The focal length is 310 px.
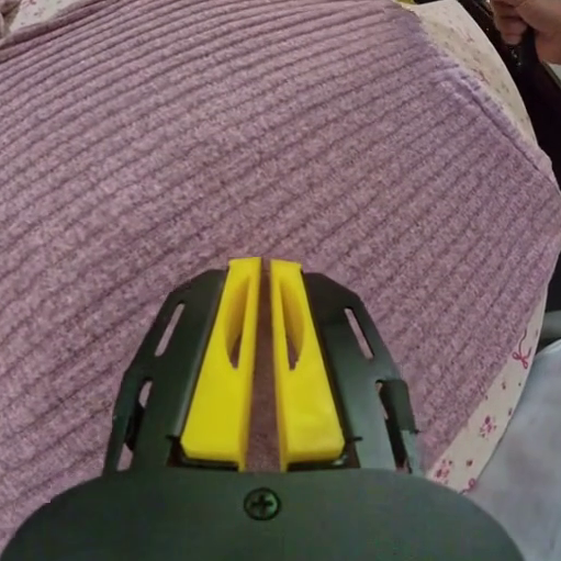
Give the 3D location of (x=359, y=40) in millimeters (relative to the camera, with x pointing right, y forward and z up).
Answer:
(84, 252, 243)

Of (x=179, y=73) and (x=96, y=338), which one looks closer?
(x=96, y=338)

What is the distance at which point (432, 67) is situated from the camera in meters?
0.264

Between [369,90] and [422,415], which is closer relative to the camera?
[422,415]

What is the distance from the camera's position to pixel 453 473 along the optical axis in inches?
7.76

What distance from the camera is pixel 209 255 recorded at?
7.24 inches

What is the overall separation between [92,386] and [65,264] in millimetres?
76

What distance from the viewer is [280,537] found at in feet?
0.141

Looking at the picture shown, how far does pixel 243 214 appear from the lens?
0.636 ft

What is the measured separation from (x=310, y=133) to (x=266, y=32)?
0.422 ft

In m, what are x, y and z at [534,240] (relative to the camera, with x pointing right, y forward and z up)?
(0.252, 0.246, 0.036)

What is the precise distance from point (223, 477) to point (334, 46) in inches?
12.92

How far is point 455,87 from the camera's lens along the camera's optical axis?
0.264 meters

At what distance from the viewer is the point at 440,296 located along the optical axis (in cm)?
21.4

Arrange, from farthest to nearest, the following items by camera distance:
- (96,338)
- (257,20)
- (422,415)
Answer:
(257,20) > (422,415) > (96,338)

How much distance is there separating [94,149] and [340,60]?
226 millimetres

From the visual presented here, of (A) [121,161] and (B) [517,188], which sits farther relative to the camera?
(B) [517,188]

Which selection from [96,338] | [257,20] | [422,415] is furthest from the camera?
[257,20]

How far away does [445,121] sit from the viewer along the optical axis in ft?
0.823

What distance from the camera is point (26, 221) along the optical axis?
0.160 meters

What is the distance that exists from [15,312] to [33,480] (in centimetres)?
10.8

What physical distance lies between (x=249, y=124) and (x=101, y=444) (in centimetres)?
23.3

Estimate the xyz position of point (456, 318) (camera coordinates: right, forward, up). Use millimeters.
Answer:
(134, 214, -30)
